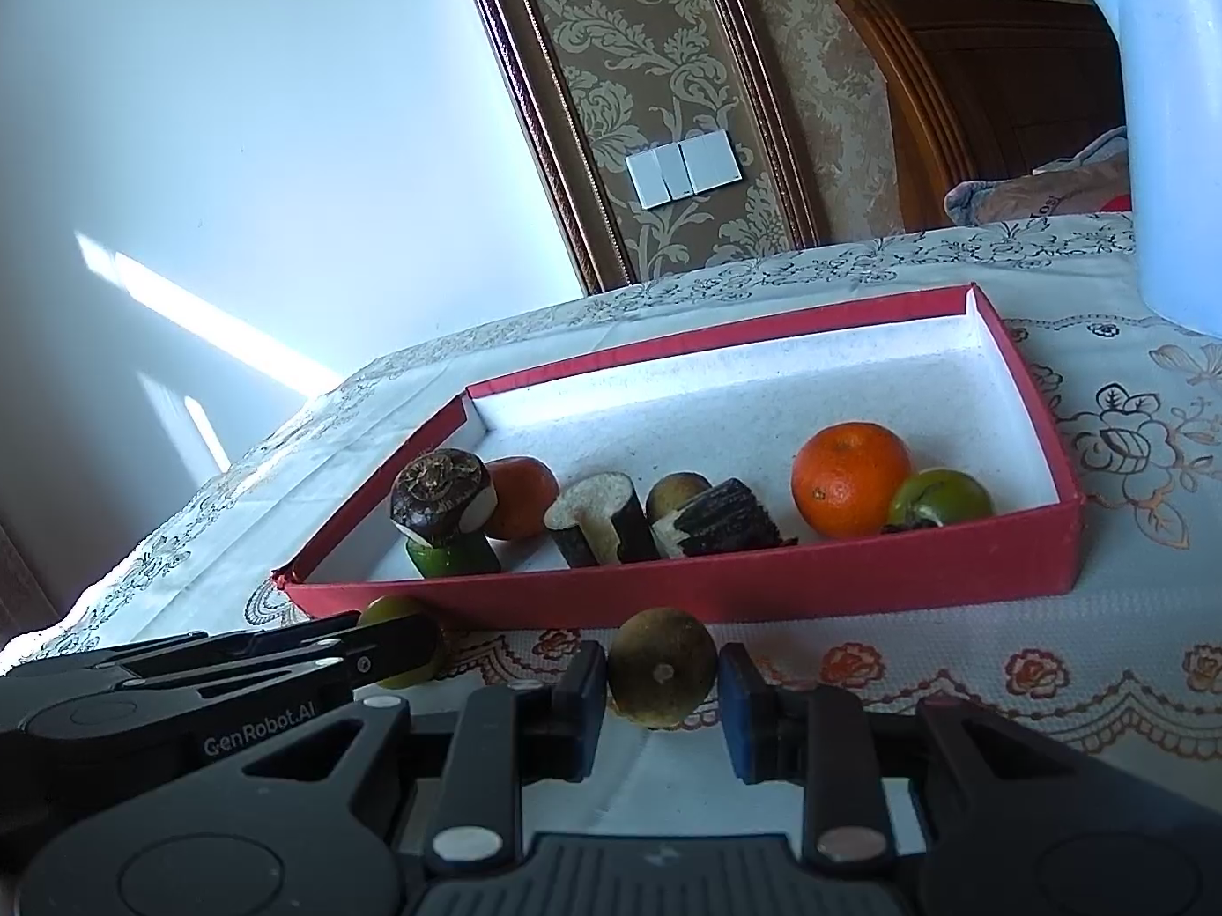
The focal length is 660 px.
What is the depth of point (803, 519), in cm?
23.7
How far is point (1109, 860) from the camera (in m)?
0.046
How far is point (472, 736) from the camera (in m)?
0.077
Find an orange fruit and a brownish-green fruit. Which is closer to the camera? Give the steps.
Orange fruit: at (525, 484), depth ≈ 27.9 cm
Brownish-green fruit: at (662, 663), depth ≈ 13.4 cm
Depths: 13.4 < 27.9
Answer: brownish-green fruit
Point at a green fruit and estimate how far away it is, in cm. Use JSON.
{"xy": [941, 497], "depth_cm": 17.5}
